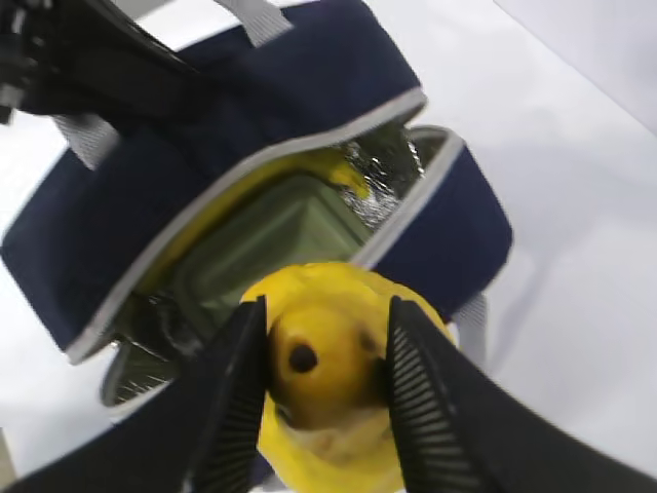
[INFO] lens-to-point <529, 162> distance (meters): 0.466
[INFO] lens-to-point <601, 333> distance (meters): 0.397
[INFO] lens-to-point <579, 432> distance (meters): 0.370
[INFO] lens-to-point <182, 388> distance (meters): 0.080
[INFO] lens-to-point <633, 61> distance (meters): 0.428
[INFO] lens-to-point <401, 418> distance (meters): 0.103
